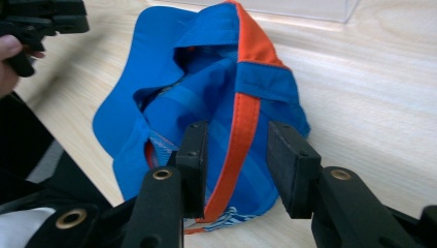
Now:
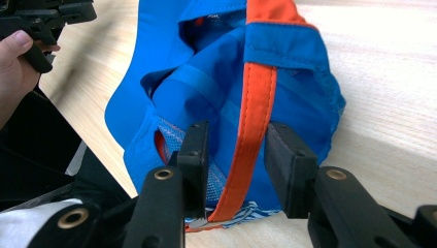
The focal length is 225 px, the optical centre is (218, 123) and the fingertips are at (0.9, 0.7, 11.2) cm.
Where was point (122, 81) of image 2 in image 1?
[111, 92]
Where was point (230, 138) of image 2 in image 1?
[214, 153]
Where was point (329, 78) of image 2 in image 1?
[298, 109]
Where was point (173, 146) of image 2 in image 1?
[163, 156]
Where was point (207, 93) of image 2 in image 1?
[197, 112]
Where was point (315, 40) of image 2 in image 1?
[289, 79]
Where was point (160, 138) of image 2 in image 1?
[150, 149]
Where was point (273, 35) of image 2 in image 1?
[258, 73]
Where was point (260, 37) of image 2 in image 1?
[248, 74]
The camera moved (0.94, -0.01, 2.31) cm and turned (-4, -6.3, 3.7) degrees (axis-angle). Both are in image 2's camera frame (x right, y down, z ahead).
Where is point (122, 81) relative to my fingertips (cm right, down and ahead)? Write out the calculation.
In image 1: (111, 92)
Lens distortion: small
Corrected for the turn = (111, 92) rotated by (4, 6.3, -3.7) degrees = (137, 84)
Parallax in x = 137 - 122 = 15 px
Pixels from centre = 137 - 218 = -81 px
Depth = (focal length * move right - pixels from centre * move ahead) / parallax = (225 * 0.94 - (-81) * 2.31) / 15 = (211.5 - (-187.11)) / 15 = 398.61 / 15 = 26.6 cm
Right of the camera = (x - centre x) * depth / focal length = (122 - 218) * 26.6 / 225 = -11.3 cm
Down from the camera = (y - centre y) * depth / focal length = (81 - 123) * 26.6 / 225 = -5.0 cm
Offset = (right, down, depth) - fingertips = (-11.3, -5.0, 26.6) - (0.9, 0.7, 11.2) = (-12.2, -5.7, 15.4) cm
Would the fingertips close on that exact spot? no
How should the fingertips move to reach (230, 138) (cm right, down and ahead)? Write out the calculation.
In image 1: (214, 153)
Lens distortion: small
Corrected for the turn = (214, 153) rotated by (4, 6.3, -3.7) degrees = (240, 137)
Parallax in x = 240 - 230 = 10 px
Pixels from centre = 240 - 218 = 22 px
Depth = (focal length * move right - pixels from centre * move ahead) / parallax = (225 * 0.94 - 22 * 2.31) / 10 = (211.5 - 50.82) / 10 = 160.68 / 10 = 16.1 cm
Right of the camera = (x - centre x) * depth / focal length = (230 - 218) * 16.1 / 225 = 0.9 cm
Down from the camera = (y - centre y) * depth / focal length = (138 - 123) * 16.1 / 225 = 1.1 cm
Offset = (right, down, depth) - fingertips = (0.9, 1.1, 16.1) - (0.9, 0.7, 11.2) = (0.0, 0.4, 4.9) cm
Would the fingertips close on that exact spot? no
